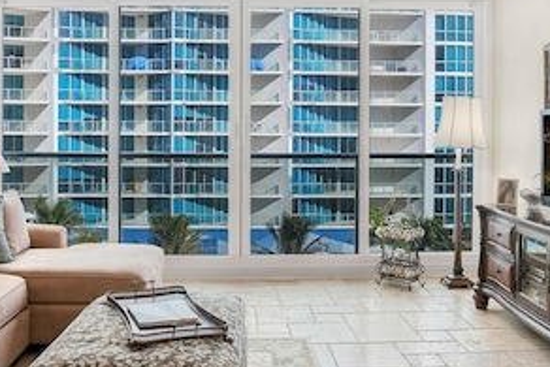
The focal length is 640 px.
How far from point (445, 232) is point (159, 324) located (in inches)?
158

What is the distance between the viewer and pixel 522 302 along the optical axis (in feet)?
14.0

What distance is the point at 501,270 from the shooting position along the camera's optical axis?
4598 mm

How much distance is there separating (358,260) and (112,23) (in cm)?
307

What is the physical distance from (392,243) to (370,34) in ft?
6.18

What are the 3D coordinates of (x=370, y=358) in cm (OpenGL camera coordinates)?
(53, -99, -380)

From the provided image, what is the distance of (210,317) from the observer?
2803 mm

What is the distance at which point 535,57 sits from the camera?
5.06 metres

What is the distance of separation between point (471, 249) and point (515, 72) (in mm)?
1672

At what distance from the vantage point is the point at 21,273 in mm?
3771

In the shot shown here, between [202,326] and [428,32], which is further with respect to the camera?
[428,32]

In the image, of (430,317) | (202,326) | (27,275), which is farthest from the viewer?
(430,317)

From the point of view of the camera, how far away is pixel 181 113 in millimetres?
5735

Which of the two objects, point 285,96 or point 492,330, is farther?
point 285,96

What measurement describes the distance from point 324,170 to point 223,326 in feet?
11.1

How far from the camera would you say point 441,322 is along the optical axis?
453 cm

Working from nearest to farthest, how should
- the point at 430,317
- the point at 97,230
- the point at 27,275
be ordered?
the point at 27,275, the point at 430,317, the point at 97,230

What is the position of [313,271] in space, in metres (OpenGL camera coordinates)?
(0.33, -0.78, -5.89)

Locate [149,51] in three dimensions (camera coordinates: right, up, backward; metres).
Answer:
(-1.13, 1.19, -5.67)

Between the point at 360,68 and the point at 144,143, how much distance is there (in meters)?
2.08

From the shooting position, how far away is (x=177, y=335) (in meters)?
2.56

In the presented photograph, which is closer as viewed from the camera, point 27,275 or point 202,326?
point 202,326

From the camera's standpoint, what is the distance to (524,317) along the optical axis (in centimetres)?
419
